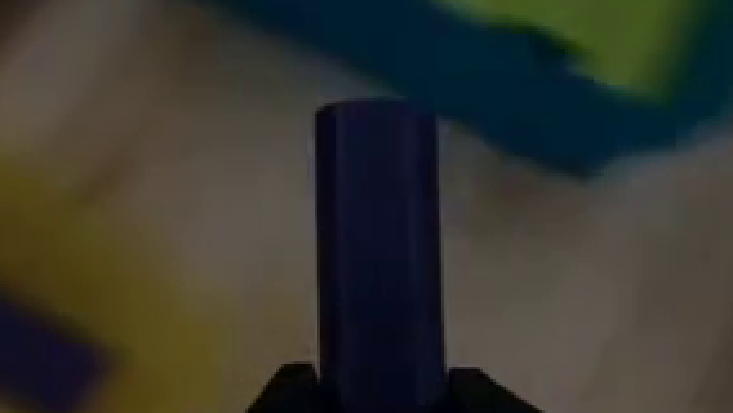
**Question:** Locate a purple block and estimate the distance from the camera (mm).
**Answer:** 378,251, 91 millimetres

**Question:** Point 517,83 to point 249,109, how far in mm? A rough figure will do.
**Answer:** 82

